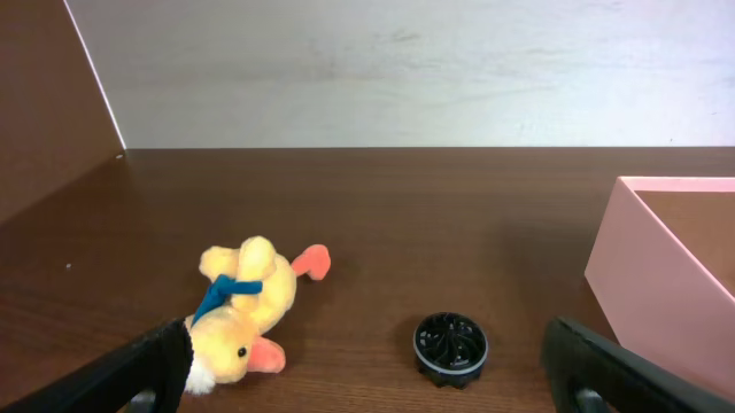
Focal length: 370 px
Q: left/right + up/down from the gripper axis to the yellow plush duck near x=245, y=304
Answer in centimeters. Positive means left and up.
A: (+9.0, -11.0)
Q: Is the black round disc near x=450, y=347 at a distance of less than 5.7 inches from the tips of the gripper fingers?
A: no
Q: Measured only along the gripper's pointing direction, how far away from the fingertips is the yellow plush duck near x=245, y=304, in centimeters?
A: 14.0
